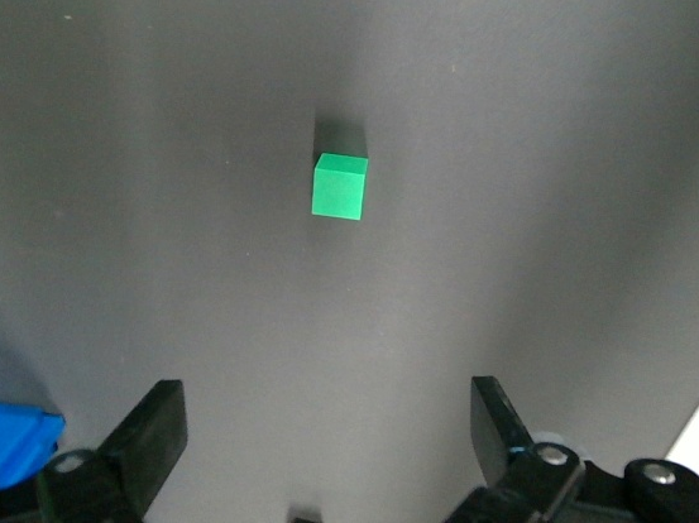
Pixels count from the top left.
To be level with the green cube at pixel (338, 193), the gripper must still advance 19 cm.
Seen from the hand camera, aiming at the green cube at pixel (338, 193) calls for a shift up.
